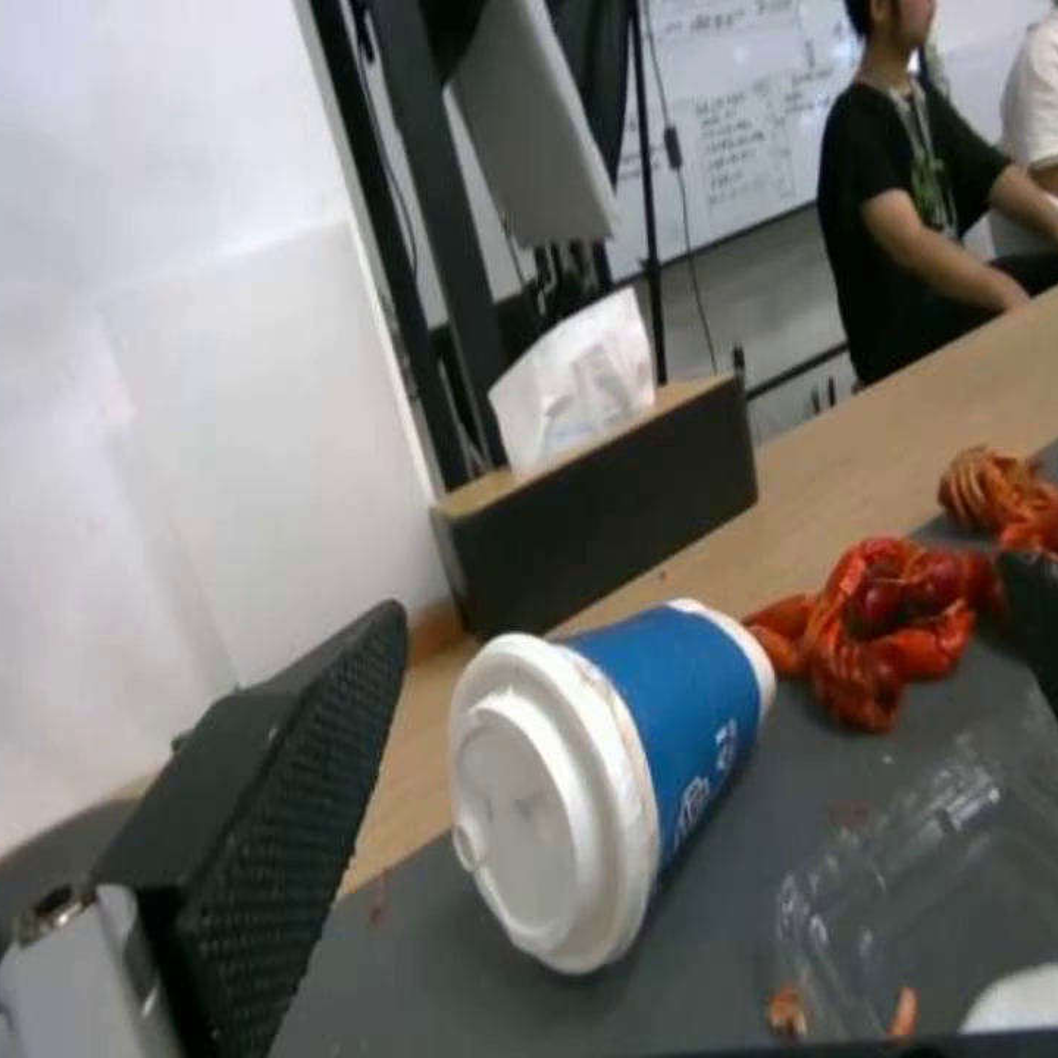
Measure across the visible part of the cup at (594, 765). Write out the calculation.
Real size ~ 9.2 cm
Opposite edges: (459, 682), (697, 828)
Size in the image = sqrt((697 - 459)**2 + (828 - 682)**2) = 279 px
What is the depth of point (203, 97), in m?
0.462
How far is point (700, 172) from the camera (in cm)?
265.8
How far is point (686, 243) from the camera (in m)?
2.688
